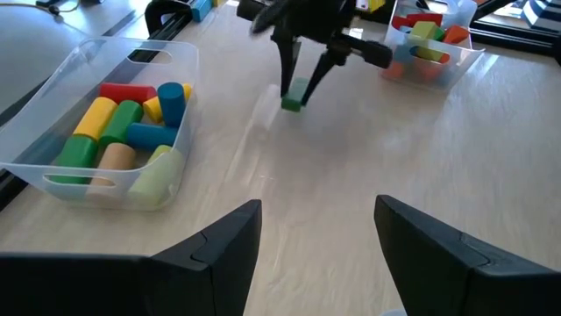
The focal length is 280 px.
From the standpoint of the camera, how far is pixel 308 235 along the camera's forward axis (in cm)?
29.2

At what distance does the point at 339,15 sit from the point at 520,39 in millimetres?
522

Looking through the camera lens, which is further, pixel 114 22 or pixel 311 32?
pixel 114 22

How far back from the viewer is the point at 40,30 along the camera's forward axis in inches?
78.76

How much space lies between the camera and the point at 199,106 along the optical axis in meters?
0.40

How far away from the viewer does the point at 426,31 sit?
1.331ft

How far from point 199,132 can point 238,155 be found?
64mm

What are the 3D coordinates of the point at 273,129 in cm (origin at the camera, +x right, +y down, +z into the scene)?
(-1.3, -4.2, 38.1)

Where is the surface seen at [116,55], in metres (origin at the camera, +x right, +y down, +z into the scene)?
(-0.240, -0.151, 0.404)

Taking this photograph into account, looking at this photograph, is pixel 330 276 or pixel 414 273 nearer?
pixel 414 273

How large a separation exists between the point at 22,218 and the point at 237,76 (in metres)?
0.31

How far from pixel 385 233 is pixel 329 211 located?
0.718 feet

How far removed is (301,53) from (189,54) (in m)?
0.21

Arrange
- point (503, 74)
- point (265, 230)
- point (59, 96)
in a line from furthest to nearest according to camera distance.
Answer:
point (503, 74), point (59, 96), point (265, 230)

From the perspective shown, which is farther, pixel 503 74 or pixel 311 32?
pixel 503 74

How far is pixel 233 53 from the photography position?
0.48m

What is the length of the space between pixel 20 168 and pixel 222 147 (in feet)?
0.62

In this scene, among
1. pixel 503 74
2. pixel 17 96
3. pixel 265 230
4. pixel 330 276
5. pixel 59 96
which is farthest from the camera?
pixel 17 96

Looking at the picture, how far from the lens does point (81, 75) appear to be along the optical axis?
355mm

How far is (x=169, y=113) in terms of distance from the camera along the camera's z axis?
1.051 ft

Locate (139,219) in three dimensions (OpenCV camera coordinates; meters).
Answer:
(-0.146, 0.060, 0.287)

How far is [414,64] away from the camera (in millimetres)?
437

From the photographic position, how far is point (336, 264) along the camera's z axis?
275 mm
